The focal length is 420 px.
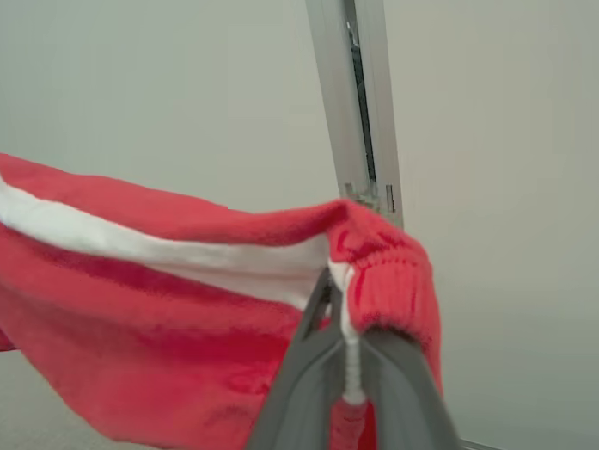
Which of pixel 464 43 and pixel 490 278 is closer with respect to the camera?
pixel 464 43

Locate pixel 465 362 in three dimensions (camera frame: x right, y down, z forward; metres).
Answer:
(0.219, 0.182, 0.538)

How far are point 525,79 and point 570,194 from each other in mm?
121

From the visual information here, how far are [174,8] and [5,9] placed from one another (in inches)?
12.30

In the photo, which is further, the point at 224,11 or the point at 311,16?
the point at 224,11

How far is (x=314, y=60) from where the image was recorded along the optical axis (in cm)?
47.1

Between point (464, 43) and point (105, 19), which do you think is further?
point (105, 19)

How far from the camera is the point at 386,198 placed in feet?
1.62

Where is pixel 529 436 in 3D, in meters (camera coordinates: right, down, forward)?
(0.312, 0.288, 0.537)

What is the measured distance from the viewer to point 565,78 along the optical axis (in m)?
0.36

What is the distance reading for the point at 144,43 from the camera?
1.845ft

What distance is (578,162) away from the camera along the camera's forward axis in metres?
0.39

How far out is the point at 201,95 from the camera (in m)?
0.56

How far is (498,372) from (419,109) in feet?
1.14

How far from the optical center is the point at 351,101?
0.47 metres

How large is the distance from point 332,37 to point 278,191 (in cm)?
20.0

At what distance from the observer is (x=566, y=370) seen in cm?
47.6

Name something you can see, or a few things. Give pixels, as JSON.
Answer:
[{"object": "garment", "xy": [131, 303]}]
